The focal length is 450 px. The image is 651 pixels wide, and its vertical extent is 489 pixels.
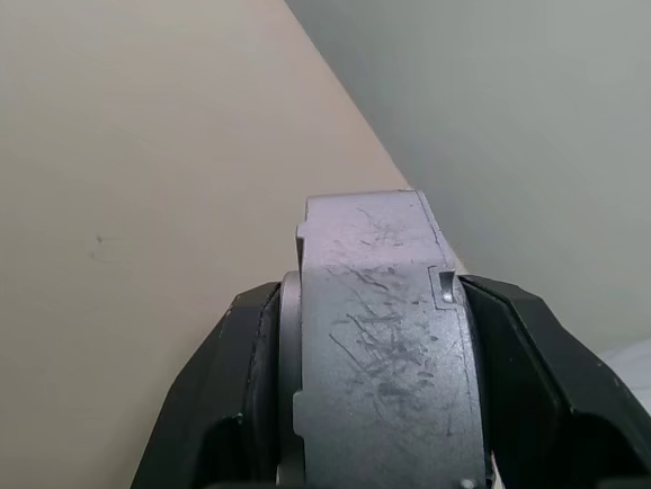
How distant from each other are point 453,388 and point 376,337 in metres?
0.01

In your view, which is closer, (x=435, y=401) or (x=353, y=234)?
(x=435, y=401)

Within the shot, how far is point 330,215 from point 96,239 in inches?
2.94

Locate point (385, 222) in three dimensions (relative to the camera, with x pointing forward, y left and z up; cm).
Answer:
(10.0, -1.3, 0.5)

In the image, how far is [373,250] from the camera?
0.298 feet

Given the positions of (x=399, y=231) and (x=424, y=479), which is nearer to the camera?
(x=424, y=479)

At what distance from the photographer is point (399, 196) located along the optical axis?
110 millimetres

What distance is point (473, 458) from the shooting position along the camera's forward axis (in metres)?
0.07

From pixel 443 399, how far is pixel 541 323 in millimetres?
20

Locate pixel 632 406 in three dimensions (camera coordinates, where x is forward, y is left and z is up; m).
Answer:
(0.061, -0.042, -0.022)

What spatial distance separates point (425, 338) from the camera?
0.08 m

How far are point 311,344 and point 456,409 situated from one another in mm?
26

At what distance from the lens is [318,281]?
0.275 ft

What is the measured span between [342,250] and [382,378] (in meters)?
0.03

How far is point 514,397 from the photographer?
0.227ft

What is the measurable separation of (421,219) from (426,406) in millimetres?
43

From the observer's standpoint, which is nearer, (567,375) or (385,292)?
(567,375)

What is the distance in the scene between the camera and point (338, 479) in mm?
68

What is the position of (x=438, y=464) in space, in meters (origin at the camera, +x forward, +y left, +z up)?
(0.068, -0.017, -0.034)

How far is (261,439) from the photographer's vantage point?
0.07 meters

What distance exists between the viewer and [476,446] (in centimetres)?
6.8
